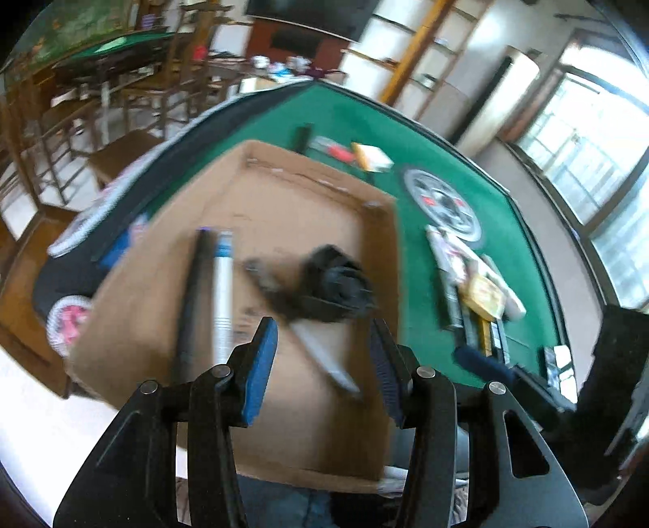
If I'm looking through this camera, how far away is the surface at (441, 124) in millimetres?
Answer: 1891 mm.
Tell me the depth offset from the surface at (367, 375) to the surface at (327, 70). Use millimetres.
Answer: 1634 mm.
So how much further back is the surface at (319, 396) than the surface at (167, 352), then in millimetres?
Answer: 22 mm.
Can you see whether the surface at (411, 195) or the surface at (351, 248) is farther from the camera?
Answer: The surface at (411, 195).
